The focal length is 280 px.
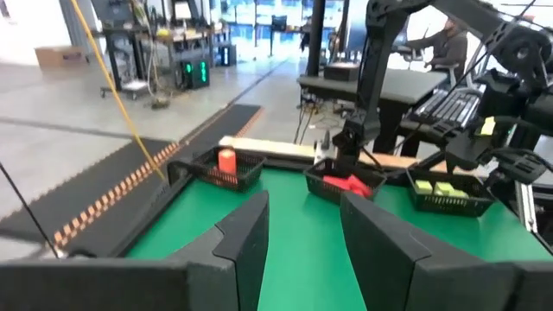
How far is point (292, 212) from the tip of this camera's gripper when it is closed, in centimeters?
47.9

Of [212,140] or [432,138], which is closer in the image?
[432,138]

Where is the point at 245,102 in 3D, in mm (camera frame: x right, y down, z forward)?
(-480, -811, 4068)

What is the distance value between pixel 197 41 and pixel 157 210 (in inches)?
187.75

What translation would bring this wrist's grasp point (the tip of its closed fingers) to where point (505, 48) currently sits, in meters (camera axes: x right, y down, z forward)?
(0.309, -0.173, 0.281)

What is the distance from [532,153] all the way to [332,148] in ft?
1.506

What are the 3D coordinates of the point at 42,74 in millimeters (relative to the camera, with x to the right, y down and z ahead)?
(-4237, -1499, 4966)

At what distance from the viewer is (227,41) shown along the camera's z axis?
533.2 centimetres

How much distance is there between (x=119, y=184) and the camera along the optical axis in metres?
2.120

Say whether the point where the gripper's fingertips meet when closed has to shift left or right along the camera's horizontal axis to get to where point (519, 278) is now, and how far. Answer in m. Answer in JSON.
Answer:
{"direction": "right", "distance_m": 0.021}

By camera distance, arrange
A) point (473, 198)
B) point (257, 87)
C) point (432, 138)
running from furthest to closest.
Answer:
point (257, 87) → point (432, 138) → point (473, 198)

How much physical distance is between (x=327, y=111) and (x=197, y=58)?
93.08 inches

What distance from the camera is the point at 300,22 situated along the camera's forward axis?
5.104 metres

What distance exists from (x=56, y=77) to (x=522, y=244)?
6432 millimetres

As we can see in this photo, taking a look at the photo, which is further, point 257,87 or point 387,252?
point 257,87

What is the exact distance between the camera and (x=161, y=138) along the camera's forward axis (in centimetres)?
289.2

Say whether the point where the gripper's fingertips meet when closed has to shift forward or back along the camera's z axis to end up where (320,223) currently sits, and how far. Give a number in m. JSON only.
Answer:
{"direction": "forward", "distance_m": 0.442}

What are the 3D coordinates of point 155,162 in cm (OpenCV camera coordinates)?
(-108.2, 4.0, 244.0)

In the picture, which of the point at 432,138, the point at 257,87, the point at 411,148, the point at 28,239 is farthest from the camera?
the point at 257,87

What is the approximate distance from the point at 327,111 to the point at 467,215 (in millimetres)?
3335

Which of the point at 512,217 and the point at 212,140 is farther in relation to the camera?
the point at 212,140

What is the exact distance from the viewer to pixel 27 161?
7.809 ft

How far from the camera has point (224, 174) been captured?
24.33 inches

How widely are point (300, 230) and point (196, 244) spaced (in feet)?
1.587

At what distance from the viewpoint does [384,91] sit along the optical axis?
97.7 centimetres

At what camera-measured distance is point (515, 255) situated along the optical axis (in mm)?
490

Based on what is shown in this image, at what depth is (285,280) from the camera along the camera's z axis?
1.409ft
